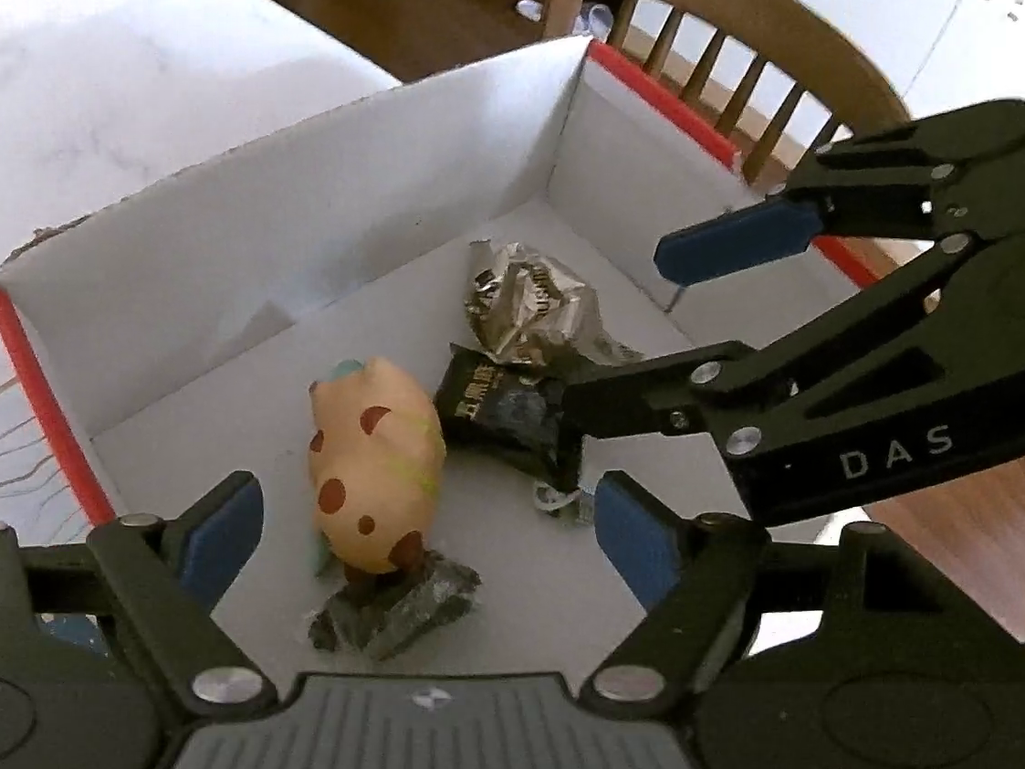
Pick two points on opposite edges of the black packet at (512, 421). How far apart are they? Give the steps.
Actual span ≈ 3.7 cm
Edge pixels: (499, 458), (530, 373)
Span in the image = √((530 − 499)² + (458 − 373)²) = 90 px
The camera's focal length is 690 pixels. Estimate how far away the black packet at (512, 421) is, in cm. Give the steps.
Distance = focal length × actual span ÷ span in the image = 690 × 3.7 ÷ 90 = 28.4 cm
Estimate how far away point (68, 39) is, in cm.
42.9
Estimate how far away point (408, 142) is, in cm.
27.7
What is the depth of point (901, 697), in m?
0.05
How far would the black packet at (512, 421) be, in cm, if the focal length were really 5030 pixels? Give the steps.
Distance = focal length × actual span ÷ span in the image = 5030 × 3.7 ÷ 90 = 206.8 cm
